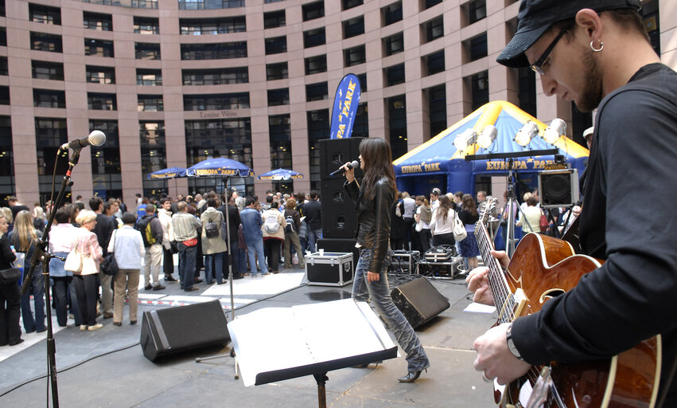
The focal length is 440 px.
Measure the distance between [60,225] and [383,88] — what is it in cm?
2757

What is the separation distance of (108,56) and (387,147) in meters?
39.3

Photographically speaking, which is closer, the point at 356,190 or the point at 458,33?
the point at 356,190

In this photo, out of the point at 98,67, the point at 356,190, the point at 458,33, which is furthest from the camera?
the point at 98,67

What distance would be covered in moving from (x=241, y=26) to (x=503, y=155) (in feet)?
125

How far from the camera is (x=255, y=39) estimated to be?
3853cm

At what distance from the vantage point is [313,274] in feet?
32.8

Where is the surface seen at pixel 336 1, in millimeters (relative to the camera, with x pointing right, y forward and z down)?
(-187, 34406, -15829)

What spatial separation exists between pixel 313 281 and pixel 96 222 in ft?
15.1

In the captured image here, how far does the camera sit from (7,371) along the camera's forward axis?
5688mm

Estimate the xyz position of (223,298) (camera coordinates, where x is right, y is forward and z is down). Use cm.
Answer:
(-244, 934, 201)

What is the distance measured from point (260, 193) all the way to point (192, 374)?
109 ft

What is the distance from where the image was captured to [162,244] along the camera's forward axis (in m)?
10.9

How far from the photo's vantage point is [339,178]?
9.81 meters

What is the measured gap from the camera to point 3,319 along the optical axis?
22.2ft

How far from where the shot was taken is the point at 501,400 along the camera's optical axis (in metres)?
1.55

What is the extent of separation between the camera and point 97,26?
120 feet

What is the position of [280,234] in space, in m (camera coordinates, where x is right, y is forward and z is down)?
(-1.63, 12.33, 0.86)

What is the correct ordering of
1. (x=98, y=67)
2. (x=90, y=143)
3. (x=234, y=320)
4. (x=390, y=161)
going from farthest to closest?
1. (x=98, y=67)
2. (x=390, y=161)
3. (x=90, y=143)
4. (x=234, y=320)

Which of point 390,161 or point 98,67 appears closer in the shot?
point 390,161

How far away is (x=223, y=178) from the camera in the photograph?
20.9 ft

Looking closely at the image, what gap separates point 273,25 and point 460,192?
31839mm

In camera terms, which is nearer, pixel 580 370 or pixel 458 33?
pixel 580 370
